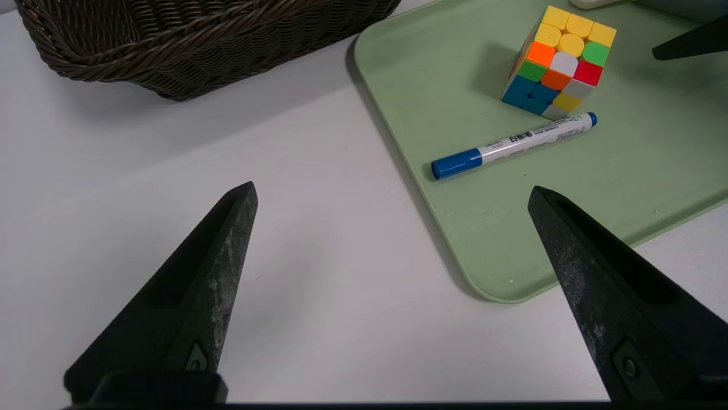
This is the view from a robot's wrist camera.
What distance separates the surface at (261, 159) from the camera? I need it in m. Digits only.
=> 0.313
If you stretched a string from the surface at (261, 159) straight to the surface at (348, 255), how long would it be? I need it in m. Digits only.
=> 0.111
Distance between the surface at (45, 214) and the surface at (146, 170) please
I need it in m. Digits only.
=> 0.089
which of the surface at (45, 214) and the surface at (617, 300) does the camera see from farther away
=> surface at (45, 214)
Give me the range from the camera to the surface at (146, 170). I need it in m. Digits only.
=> 0.312
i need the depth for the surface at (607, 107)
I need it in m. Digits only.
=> 0.320
